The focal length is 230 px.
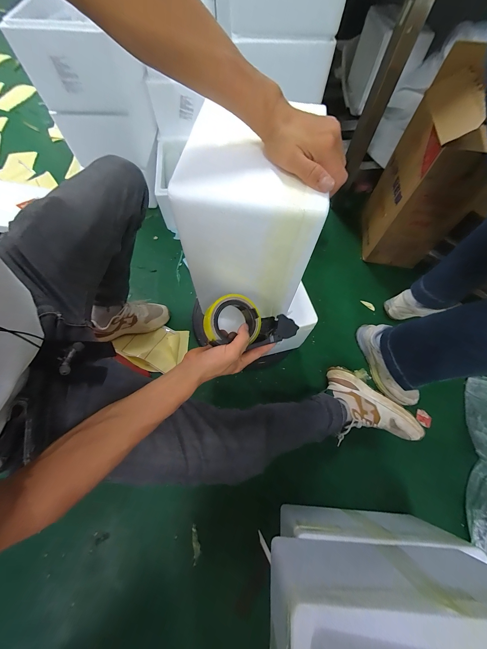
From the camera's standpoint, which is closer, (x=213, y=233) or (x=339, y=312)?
(x=213, y=233)

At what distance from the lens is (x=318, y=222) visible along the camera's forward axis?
29.2 centimetres

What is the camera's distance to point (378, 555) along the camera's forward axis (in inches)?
14.61

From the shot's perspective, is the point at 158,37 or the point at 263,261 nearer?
the point at 158,37

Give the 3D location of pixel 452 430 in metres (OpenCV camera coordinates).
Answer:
(0.651, 0.331, 0.726)

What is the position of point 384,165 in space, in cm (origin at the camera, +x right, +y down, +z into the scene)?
(57.6, -65.0, 95.5)

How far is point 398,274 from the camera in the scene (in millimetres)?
964

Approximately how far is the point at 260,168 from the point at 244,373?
58.9 centimetres

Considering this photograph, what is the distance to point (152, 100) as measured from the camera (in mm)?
931

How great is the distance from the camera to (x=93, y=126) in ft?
2.539

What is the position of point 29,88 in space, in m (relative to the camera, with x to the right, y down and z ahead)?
(-1.390, -1.535, 1.516)

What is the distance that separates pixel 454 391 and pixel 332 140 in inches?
33.94

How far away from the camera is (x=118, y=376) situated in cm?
42.5

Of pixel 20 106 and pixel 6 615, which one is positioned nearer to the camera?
pixel 6 615

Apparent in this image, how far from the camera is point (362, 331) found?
2.599ft

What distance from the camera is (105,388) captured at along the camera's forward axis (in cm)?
39.6

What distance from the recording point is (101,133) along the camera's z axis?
2.603 feet

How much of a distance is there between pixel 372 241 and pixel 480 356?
2.088 ft

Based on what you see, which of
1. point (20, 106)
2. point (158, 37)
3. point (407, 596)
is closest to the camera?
point (158, 37)

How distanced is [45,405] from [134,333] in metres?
0.482

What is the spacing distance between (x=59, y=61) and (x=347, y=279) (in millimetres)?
1106

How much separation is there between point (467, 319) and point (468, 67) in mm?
763

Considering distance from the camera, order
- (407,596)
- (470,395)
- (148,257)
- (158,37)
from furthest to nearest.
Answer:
(148,257) > (470,395) > (407,596) > (158,37)
